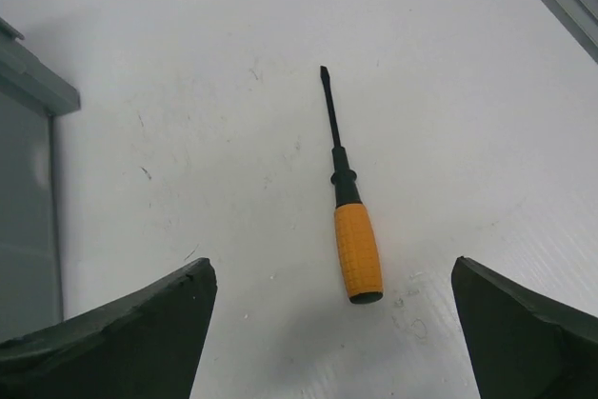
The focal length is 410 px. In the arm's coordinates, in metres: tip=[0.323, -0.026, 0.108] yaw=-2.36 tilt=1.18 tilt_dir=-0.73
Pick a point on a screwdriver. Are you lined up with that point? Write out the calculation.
Screwdriver: at (359, 257)
Spot straight below the gripper: (355, 291)
Gap right in the image: about 0.002 m
Gap up in the image: about 0.018 m
Image right, in the arm's axes = (cos(yaw), sin(yaw)) = (cos(-2.36), sin(-2.36)) = (-0.710, -0.704)
Image up, in the arm's axes = (-sin(yaw), cos(yaw)) = (0.704, -0.710)
Move = gap right * image right + gap up * image up = 0.002 * (-0.710, -0.704) + 0.018 * (0.704, -0.710) = (0.011, -0.014) m
Target = tip + move = (0.323, -0.026) + (0.011, -0.014) = (0.334, -0.040) m
Length of the move = sqrt(0.011^2 + (-0.014)^2) = 0.018 m
Lined up (within 0.02 m)? 0.018 < 0.02, so yes
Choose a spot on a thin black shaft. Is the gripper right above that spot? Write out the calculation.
Thin black shaft: at (325, 73)
Spot straight below the gripper: (355, 291)
Gap right in the image: about -0.020 m
Gap up in the image: about 0.150 m
Image right, in the arm's axes = (cos(yaw), sin(yaw)) = (cos(-2.36), sin(-2.36)) = (-0.710, -0.704)
Image up, in the arm's axes = (-sin(yaw), cos(yaw)) = (0.704, -0.710)
Move = gap right * image right + gap up * image up = -0.020 * (-0.710, -0.704) + 0.150 * (0.704, -0.710) = (0.120, -0.092) m
Target = tip + move = (0.323, -0.026) + (0.120, -0.092) = (0.443, -0.118) m
Length of the move = sqrt(0.120^2 + (-0.092)^2) = 0.151 m
Lined up (within 0.02 m)? 0.151 >= 0.02, so no
